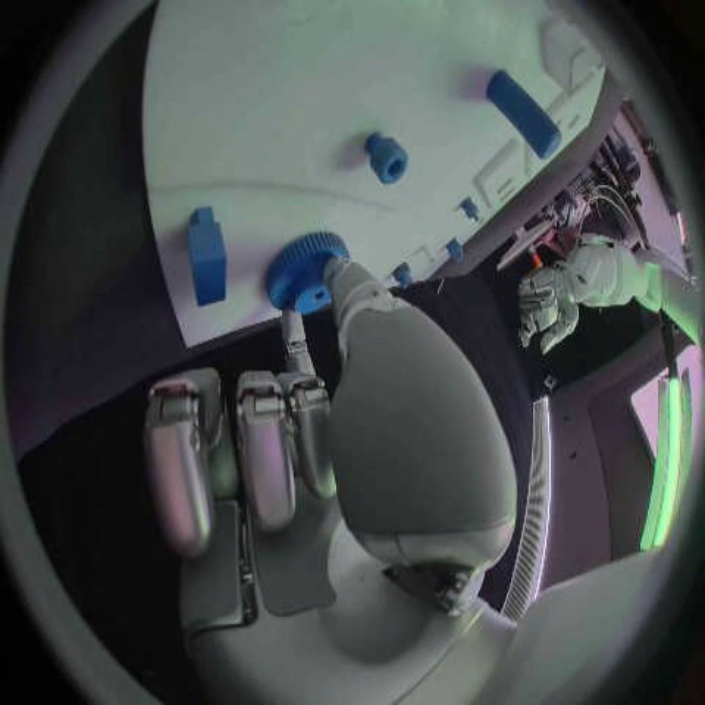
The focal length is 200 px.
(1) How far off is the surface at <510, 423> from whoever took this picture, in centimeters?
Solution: about 126.6 centimeters
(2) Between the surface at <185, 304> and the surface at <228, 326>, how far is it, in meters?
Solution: about 0.046 meters
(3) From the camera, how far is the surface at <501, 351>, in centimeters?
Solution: about 160.2 centimeters
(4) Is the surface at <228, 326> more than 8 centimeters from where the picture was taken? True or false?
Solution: true
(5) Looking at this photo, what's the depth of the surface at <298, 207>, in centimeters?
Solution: about 8.0 centimeters
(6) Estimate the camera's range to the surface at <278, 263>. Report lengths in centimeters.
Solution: about 10.3 centimeters
